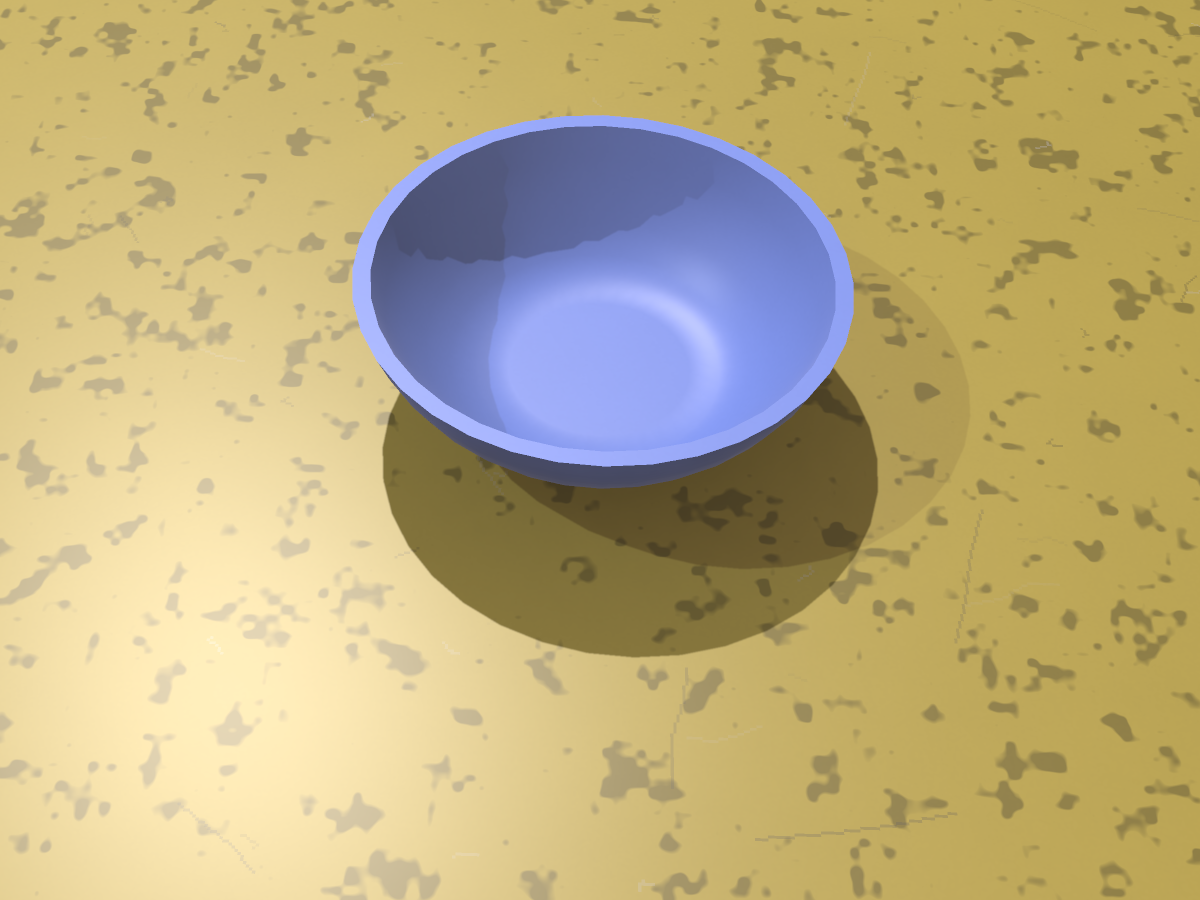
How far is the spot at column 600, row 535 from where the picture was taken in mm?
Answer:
322
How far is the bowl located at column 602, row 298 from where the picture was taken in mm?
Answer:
353
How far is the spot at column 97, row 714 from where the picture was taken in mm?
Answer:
295
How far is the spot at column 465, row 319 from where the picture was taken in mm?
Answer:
345
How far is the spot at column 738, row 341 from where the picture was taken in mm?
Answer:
344
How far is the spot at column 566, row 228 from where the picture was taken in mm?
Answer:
355
